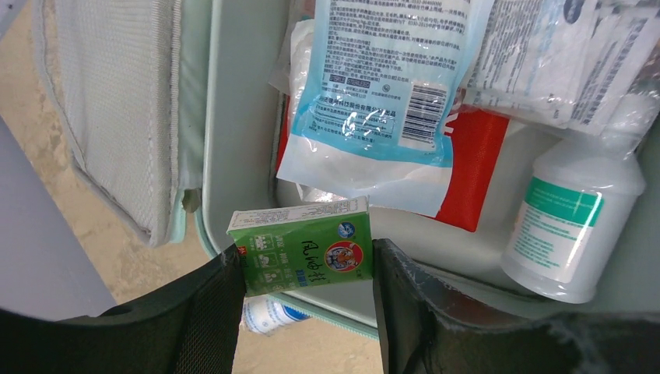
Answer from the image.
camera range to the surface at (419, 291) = 9 centimetres
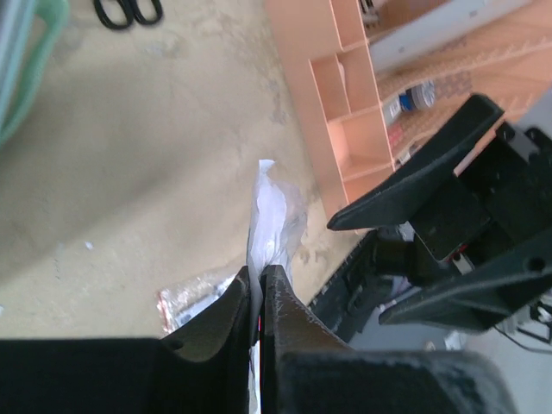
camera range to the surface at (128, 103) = 32 centimetres
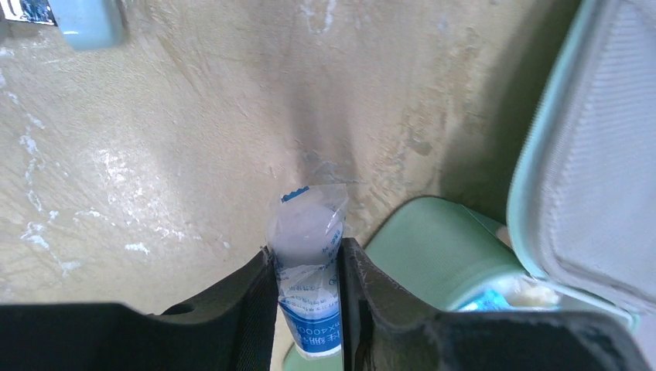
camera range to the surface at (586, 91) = 16 centimetres
